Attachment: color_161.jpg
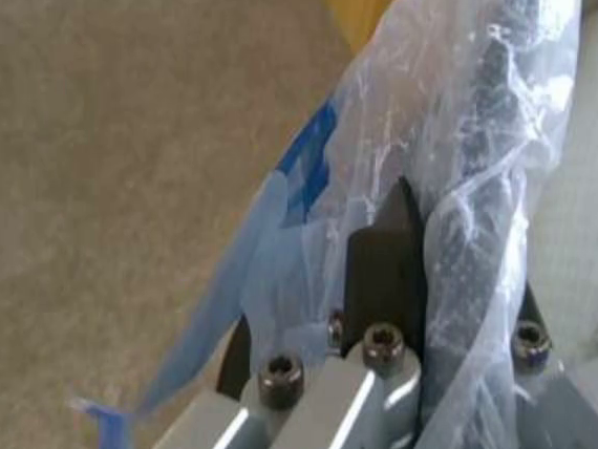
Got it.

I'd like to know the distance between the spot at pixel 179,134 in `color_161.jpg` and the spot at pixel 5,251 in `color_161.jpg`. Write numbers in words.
One hundred eighty-six millimetres
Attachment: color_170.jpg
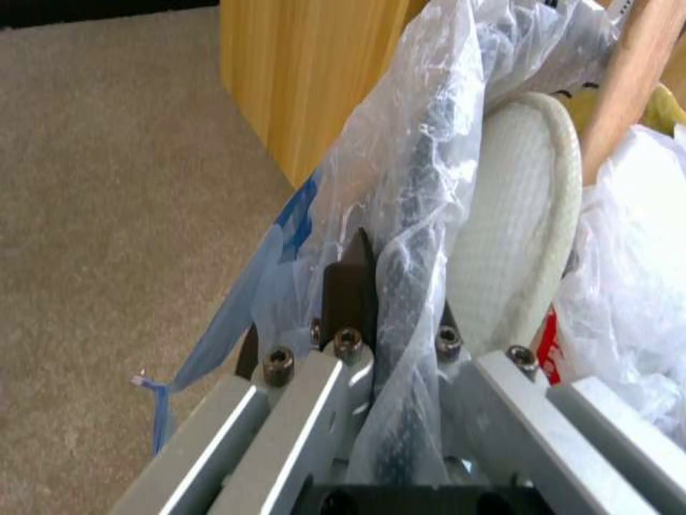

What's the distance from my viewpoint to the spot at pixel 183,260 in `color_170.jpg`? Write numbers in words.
Five hundred millimetres
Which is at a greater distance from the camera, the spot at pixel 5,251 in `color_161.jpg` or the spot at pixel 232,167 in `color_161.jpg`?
The spot at pixel 232,167 in `color_161.jpg`
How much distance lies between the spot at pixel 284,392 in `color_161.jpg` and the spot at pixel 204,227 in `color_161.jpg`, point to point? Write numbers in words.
Four hundred fifty-one millimetres
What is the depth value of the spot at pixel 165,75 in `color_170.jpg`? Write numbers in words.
Six hundred ninety-four millimetres
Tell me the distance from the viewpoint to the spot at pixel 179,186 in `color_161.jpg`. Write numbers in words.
Five hundred fifty-three millimetres
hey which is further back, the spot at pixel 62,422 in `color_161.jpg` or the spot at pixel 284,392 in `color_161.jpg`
The spot at pixel 62,422 in `color_161.jpg`
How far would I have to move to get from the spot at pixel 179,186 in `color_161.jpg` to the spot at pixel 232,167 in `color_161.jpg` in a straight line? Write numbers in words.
Fifty-nine millimetres
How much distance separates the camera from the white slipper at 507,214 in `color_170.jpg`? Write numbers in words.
One hundred forty-six millimetres
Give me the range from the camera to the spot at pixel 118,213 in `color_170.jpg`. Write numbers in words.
Five hundred nine millimetres
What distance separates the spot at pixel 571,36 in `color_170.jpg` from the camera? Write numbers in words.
One hundred fifty-four millimetres
